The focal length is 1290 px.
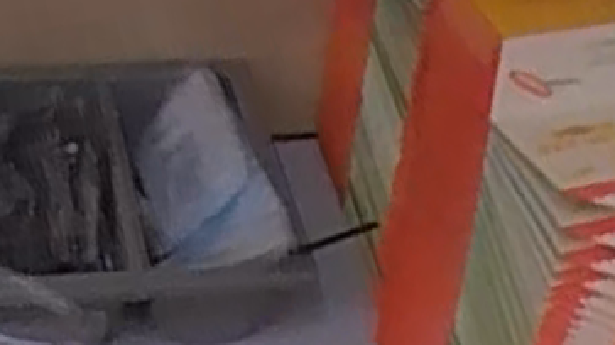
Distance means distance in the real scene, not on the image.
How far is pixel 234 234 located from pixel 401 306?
15.1 centimetres

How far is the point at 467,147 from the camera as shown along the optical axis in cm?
88.2

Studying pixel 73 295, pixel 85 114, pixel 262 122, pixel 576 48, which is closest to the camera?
pixel 576 48

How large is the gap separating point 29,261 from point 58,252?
2.3 cm

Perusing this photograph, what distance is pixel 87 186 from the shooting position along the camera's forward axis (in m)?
1.03

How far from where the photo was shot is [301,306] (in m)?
0.99

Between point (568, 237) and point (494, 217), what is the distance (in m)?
0.11

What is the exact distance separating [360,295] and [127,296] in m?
0.18

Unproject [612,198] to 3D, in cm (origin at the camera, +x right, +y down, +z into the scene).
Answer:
(15.3, 1.3, 67.6)

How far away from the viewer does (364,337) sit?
0.99 metres

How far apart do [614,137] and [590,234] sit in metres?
0.06

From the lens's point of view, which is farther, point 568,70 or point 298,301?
point 298,301

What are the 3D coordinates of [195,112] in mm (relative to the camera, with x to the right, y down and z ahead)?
(-91, -48, 1043)

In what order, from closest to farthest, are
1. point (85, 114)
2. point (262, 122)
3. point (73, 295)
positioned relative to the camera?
point (73, 295)
point (85, 114)
point (262, 122)

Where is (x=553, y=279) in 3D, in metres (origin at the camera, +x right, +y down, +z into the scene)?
(0.130, 0.057, 0.705)

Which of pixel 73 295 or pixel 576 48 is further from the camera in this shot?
pixel 73 295

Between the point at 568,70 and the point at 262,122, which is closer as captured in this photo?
the point at 568,70

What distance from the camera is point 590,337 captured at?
71.9 cm

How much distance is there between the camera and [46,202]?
3.337 ft

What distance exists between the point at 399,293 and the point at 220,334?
0.14 m

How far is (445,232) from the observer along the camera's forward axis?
932 millimetres

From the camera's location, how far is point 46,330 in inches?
36.44

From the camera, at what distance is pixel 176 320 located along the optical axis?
0.98 meters
